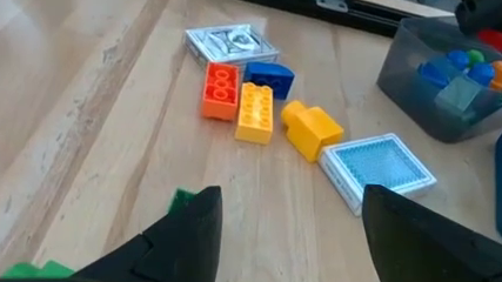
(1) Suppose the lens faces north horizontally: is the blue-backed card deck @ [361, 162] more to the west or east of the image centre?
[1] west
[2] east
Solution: 2
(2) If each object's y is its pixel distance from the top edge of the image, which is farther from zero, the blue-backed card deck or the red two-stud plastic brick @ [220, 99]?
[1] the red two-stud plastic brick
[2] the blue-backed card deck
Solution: 2
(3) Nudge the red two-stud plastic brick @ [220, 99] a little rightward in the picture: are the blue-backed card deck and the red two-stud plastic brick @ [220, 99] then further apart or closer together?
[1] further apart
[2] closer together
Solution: 2
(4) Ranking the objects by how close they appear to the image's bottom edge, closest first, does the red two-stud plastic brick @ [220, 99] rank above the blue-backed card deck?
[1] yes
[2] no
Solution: 2
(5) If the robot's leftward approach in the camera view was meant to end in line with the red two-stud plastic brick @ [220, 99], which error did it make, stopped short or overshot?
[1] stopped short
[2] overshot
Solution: 1
